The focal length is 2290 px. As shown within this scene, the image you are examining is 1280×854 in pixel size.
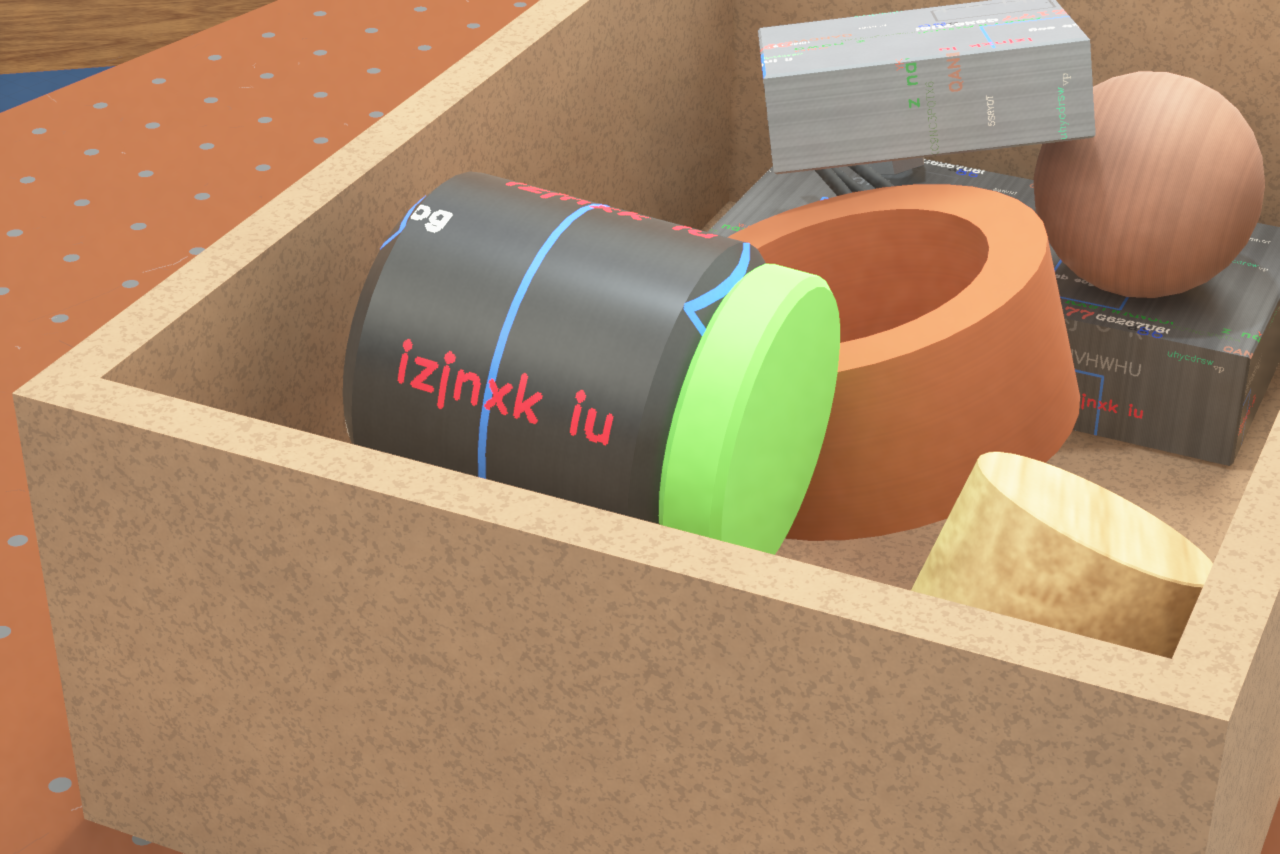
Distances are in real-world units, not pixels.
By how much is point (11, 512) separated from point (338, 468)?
234 millimetres

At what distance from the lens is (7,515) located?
26.10 inches

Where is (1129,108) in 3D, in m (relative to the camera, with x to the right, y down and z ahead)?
(0.140, -0.091, 0.654)

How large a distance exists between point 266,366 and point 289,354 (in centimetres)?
1.0

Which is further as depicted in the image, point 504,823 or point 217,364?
point 217,364

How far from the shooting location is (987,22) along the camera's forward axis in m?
0.662

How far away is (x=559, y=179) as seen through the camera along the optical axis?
0.690 m

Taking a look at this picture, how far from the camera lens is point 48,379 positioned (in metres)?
0.494

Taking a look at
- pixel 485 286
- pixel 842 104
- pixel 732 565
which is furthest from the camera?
pixel 842 104

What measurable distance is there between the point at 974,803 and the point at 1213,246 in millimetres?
275

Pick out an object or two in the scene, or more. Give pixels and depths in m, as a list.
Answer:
- box (925, 83): 0.630 m

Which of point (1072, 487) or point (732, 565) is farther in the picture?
point (1072, 487)

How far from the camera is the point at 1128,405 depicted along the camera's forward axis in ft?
2.238

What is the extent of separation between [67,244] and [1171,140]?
1.268ft

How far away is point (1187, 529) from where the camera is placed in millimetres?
652

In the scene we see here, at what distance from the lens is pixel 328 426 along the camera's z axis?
593 mm

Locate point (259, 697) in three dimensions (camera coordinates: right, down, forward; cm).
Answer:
(-8.4, 5.9, 50.3)

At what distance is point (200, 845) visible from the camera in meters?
0.538
